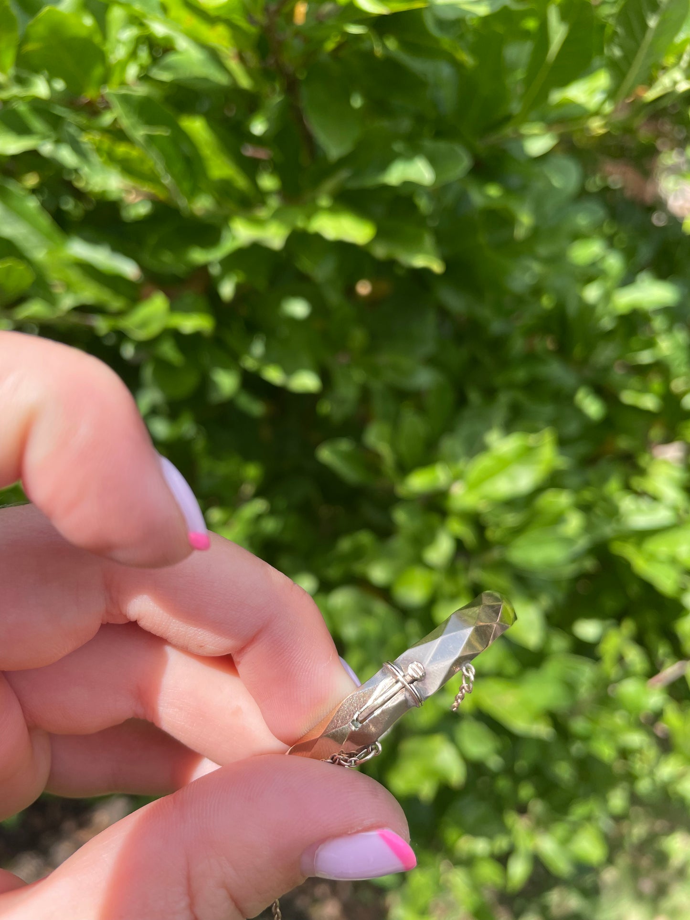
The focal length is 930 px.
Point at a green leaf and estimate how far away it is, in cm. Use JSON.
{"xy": [160, 142], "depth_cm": 36.6}
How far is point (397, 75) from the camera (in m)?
0.400
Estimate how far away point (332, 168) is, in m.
0.406
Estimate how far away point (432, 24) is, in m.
0.360
